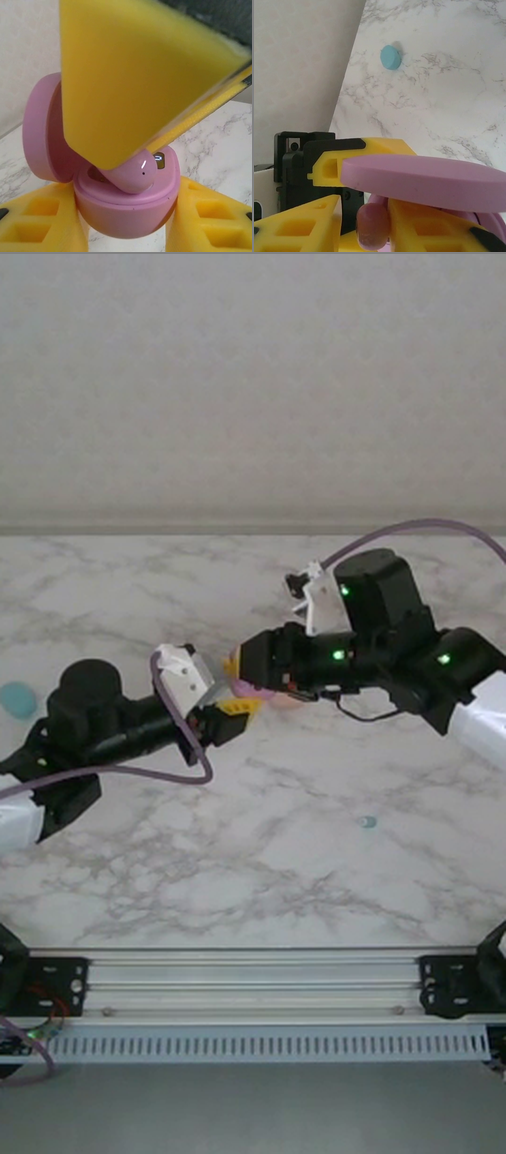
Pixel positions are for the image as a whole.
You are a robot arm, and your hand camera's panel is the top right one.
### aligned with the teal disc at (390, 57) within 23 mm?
nope

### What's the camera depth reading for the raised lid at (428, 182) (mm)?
55 mm

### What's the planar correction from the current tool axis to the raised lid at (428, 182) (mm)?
17 mm right, 35 mm up

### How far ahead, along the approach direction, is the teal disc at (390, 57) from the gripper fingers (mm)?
424 mm

